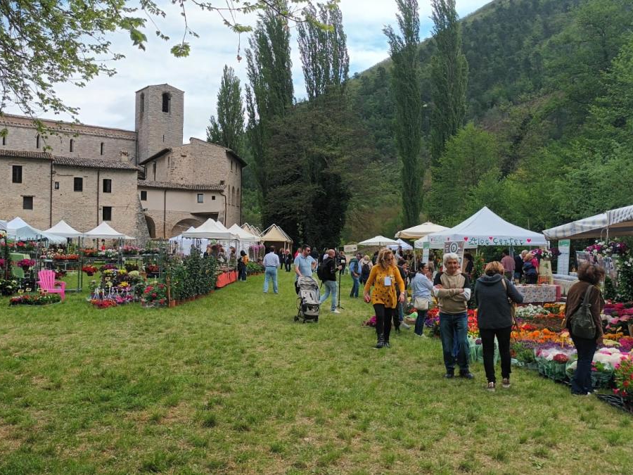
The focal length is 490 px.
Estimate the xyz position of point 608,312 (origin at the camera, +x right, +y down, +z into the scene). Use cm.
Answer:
(547, 141, 953)

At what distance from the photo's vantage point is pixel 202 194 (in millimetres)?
47162

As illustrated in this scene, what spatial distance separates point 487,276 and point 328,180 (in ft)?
111

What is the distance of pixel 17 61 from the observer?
555 cm

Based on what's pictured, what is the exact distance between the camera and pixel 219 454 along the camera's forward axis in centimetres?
381

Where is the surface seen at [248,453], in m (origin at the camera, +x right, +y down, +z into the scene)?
(-0.54, 1.71, 3.88)

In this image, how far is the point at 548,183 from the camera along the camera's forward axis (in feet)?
95.4

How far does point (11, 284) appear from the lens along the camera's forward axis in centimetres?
1268

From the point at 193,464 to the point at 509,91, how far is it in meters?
75.3

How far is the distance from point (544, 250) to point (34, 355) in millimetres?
14173

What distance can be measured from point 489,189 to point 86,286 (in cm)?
2469

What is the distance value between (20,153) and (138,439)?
4203cm

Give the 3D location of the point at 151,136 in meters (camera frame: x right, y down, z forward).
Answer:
(-18.47, -11.33, 54.09)

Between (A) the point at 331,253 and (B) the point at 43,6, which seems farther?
(A) the point at 331,253

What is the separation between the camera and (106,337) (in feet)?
26.8

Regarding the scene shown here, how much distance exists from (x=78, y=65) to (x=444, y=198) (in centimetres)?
3459

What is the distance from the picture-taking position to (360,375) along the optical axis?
21.0 feet

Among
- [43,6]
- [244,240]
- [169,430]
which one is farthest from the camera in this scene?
[244,240]

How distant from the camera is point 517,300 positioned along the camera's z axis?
592 cm

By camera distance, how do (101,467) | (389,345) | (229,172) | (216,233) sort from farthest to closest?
(229,172) > (216,233) > (389,345) > (101,467)

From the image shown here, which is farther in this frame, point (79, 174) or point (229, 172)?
point (229, 172)

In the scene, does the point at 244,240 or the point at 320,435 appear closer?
the point at 320,435

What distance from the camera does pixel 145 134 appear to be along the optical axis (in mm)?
54390
